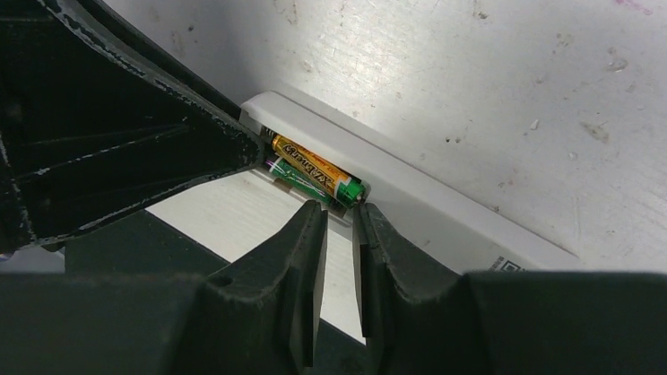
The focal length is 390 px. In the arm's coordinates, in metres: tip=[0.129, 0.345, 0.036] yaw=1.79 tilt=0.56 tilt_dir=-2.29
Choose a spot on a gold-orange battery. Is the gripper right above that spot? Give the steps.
Gold-orange battery: pixel (315, 169)
Where the gripper would land: (342, 201)
Error right in the image ~ -0.013 m
Error up in the image ~ 0.012 m
Image right, in the arm's axes = (cos(yaw), sin(yaw)) = (cos(1.79), sin(1.79)) = (-0.217, 0.976)
Image up, in the arm's axes = (-sin(yaw), cos(yaw)) = (-0.976, -0.217)
Move = error right * image right + error up * image up = -0.013 * (-0.217, 0.976) + 0.012 * (-0.976, -0.217) = (-0.009, -0.015) m
Goal = tip + move = (0.129, 0.345) + (-0.009, -0.015) = (0.120, 0.330) m
Distance to move = sqrt((-0.009)**2 + (-0.015)**2) = 0.017 m
Lined up (within 0.02 m)? 0.017 < 0.02, so yes
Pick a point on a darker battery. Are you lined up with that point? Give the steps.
Darker battery: pixel (294, 179)
Where the gripper would land: (342, 201)
Error right in the image ~ -0.022 m
Error up in the image ~ 0.005 m
Image right, in the arm's axes = (cos(yaw), sin(yaw)) = (cos(1.79), sin(1.79)) = (-0.217, 0.976)
Image up, in the arm's axes = (-sin(yaw), cos(yaw)) = (-0.976, -0.217)
Move = error right * image right + error up * image up = -0.022 * (-0.217, 0.976) + 0.005 * (-0.976, -0.217) = (0.000, -0.023) m
Goal = tip + move = (0.129, 0.345) + (0.000, -0.023) = (0.129, 0.322) m
Distance to move = sqrt(0.000**2 + (-0.023)**2) = 0.023 m
Lined up (within 0.02 m)? 0.023 >= 0.02, so no
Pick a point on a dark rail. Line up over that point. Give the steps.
Dark rail: pixel (122, 258)
Where the gripper would land: (342, 201)
Error right in the image ~ -0.165 m
Error up in the image ~ -0.090 m
Image right, in the arm's axes = (cos(yaw), sin(yaw)) = (cos(1.79), sin(1.79)) = (-0.217, 0.976)
Image up, in the arm's axes = (-sin(yaw), cos(yaw)) = (-0.976, -0.217)
Move = error right * image right + error up * image up = -0.165 * (-0.217, 0.976) + (-0.090) * (-0.976, -0.217) = (0.124, -0.142) m
Goal = tip + move = (0.129, 0.345) + (0.124, -0.142) = (0.253, 0.203) m
Distance to move = sqrt(0.124**2 + (-0.142)**2) = 0.189 m
Lined up already (within 0.02 m)? 0.189 >= 0.02, so no
